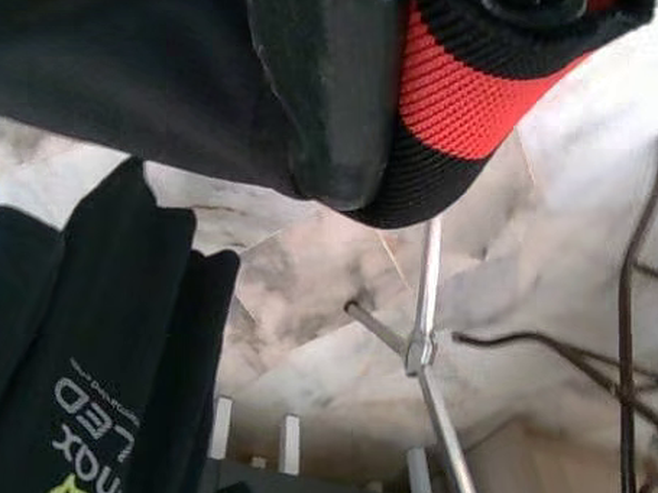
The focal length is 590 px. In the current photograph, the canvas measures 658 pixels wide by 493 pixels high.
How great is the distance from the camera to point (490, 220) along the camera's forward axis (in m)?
1.051

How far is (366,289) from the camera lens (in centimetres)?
100.0

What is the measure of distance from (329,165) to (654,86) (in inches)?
48.48

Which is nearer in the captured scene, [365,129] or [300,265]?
[365,129]

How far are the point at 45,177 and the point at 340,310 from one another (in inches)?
23.78

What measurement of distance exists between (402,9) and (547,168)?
1.130 meters

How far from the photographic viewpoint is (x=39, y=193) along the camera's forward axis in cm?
112.8

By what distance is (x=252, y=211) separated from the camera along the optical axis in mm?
1101

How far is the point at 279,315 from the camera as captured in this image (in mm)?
1010

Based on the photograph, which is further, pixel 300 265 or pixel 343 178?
pixel 300 265

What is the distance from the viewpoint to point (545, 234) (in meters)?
1.031

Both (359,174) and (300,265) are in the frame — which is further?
(300,265)

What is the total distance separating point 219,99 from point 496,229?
3.247 ft

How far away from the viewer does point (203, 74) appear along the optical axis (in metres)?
0.104

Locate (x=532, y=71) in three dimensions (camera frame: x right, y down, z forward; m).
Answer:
(0.022, -0.019, 0.061)

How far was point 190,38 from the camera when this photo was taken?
0.332 feet

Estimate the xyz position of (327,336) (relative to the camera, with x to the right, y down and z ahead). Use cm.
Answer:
(-0.1, 15.6, 104.5)

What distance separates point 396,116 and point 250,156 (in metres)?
0.048

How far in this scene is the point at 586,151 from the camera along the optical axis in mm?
1133

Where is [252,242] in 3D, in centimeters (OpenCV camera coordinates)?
(-13.6, -0.8, 106.5)
